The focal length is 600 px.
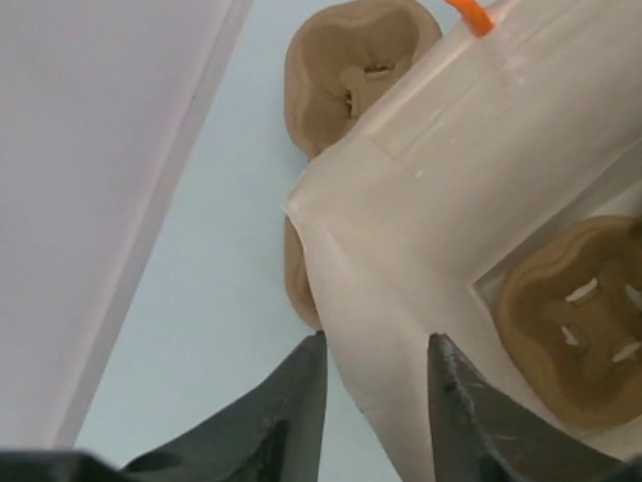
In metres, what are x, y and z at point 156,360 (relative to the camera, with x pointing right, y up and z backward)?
(-0.132, -0.097, -0.492)

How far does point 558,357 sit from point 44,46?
0.378m

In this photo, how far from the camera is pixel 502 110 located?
0.604 ft

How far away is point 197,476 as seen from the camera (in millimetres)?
63

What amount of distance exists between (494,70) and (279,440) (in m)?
0.119

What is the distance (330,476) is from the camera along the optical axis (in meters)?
0.414

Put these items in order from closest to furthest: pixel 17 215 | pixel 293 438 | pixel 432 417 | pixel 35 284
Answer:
pixel 293 438 < pixel 432 417 < pixel 17 215 < pixel 35 284

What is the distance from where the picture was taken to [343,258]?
162 mm

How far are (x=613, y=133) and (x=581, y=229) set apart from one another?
75 millimetres

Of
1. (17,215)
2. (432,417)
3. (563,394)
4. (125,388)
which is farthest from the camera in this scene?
(125,388)

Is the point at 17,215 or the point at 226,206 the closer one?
the point at 17,215

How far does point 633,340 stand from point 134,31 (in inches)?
15.92

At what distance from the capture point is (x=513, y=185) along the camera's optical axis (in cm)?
24.7

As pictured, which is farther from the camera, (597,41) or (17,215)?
(17,215)

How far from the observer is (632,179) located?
32.8cm

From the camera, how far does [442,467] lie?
12.2cm

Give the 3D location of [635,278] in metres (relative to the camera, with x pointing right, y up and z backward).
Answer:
(0.187, -0.022, -0.336)

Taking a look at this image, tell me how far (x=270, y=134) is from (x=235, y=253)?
0.096 m

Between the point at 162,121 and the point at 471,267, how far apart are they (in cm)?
30.8

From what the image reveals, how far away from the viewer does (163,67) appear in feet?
1.614

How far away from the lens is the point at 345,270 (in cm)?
15.9

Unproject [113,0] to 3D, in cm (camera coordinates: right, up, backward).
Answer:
(-14.2, 16.6, -43.5)

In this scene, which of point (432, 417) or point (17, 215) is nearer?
point (432, 417)
